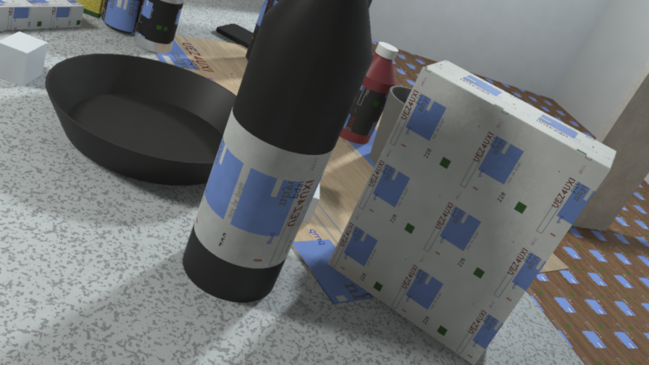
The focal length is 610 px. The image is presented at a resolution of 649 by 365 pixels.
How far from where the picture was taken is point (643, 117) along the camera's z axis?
8.467ft

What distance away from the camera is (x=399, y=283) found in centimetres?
59.1

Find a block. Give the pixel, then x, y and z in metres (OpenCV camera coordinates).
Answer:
(22, 58), at (-0.337, -0.139, 0.686)

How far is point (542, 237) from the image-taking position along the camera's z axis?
0.513m

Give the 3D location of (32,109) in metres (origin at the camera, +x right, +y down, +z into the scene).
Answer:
(-0.318, -0.079, 0.669)

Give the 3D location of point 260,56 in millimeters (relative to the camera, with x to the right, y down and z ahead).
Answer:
(-46, -91, 444)

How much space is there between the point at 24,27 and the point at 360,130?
47.9 centimetres

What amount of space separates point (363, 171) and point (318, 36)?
1.412 ft

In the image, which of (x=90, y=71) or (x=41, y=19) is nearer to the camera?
(x=90, y=71)

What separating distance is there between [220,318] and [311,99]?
20.1 cm

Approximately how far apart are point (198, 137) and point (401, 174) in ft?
0.950

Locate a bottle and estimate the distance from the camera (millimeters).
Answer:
[371, 96], 874 millimeters

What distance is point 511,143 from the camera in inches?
19.87

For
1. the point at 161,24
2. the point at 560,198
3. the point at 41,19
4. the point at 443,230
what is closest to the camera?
the point at 560,198

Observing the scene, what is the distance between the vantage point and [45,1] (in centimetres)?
84.6

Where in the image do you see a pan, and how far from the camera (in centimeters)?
(141, 116), 73.3 centimeters

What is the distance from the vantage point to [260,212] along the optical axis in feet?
1.594

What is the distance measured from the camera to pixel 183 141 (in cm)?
71.9

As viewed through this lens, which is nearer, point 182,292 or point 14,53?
point 182,292

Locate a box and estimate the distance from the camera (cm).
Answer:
[466,206], 53.8 cm

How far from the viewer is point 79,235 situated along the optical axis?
0.531 meters
